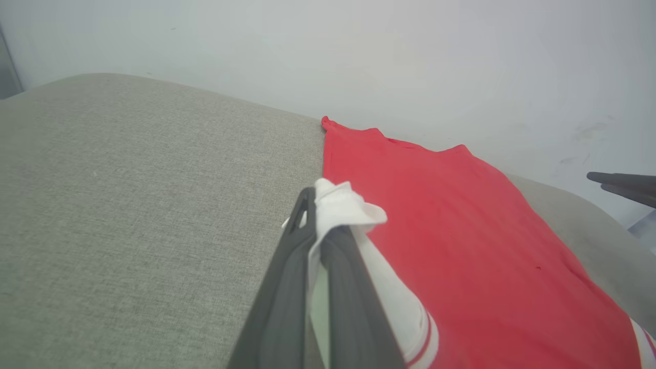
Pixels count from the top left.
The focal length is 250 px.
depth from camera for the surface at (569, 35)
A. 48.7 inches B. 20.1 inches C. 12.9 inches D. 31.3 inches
B
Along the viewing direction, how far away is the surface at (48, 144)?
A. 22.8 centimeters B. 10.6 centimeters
A
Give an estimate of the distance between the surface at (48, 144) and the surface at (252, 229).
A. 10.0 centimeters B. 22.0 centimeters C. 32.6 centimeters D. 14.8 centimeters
B
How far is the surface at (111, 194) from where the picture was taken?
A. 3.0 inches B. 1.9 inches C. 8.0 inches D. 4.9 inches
C
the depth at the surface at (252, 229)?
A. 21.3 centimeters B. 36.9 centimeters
A
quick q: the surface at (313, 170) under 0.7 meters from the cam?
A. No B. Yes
B
